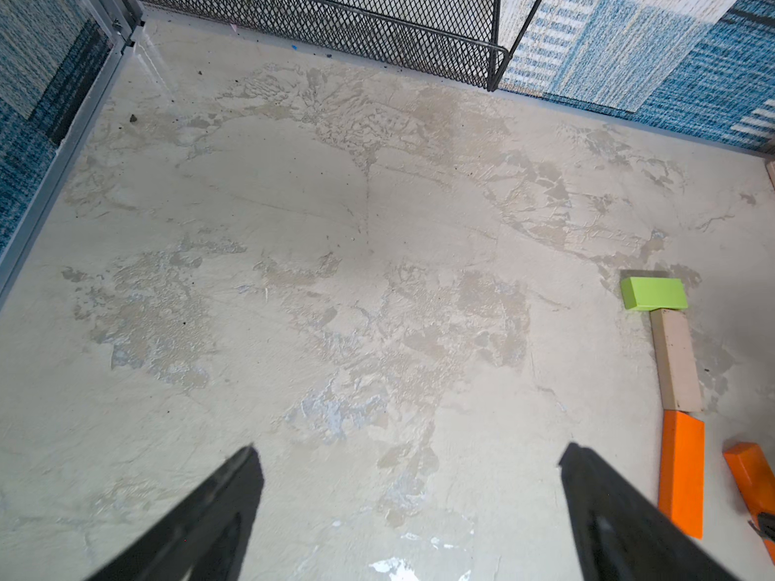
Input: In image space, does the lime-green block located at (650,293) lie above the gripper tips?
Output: Yep.
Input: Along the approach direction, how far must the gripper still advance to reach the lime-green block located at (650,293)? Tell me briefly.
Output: 22.6 cm ahead.
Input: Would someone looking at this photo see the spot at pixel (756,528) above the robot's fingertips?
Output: Nope.
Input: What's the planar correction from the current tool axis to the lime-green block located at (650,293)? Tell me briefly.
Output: Move 22.5 cm to the right and 7.5 cm down.
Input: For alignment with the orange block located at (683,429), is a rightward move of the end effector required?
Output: yep
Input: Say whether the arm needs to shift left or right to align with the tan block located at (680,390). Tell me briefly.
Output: Easy: right.
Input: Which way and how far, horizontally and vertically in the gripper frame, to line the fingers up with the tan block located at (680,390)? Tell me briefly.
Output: It's 23.7 cm to the right and 13.9 cm down.
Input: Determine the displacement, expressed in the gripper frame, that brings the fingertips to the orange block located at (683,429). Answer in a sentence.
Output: It's 23.1 cm to the right, 16.0 cm down and 14.5 cm forward in the gripper's frame.
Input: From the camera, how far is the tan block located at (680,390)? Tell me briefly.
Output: I'd say 30.9 cm.
